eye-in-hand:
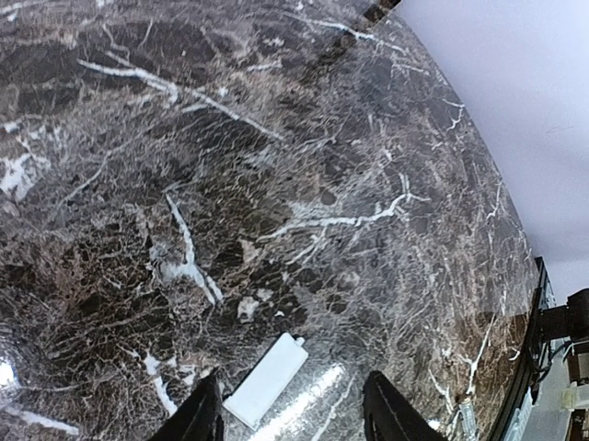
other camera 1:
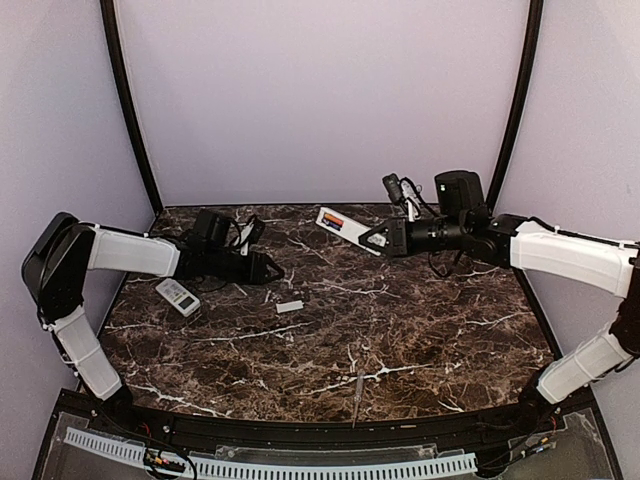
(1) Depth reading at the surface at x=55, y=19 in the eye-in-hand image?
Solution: 6.5 inches, roughly.
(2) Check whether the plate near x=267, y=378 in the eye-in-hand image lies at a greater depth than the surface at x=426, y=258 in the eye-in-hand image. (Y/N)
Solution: N.
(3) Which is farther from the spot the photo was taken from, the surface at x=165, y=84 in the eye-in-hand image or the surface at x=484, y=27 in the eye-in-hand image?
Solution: The farther one is the surface at x=484, y=27 in the eye-in-hand image.
